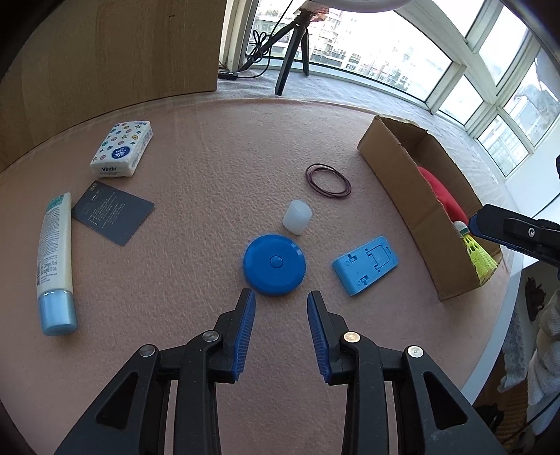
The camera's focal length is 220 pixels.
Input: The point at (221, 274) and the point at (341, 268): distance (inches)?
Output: 4 in
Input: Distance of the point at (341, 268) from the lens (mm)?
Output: 191 mm
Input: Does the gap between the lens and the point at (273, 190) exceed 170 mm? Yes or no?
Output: yes
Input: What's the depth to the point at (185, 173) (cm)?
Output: 21 cm
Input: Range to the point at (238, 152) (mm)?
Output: 245 mm
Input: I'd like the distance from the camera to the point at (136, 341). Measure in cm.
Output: 13 cm
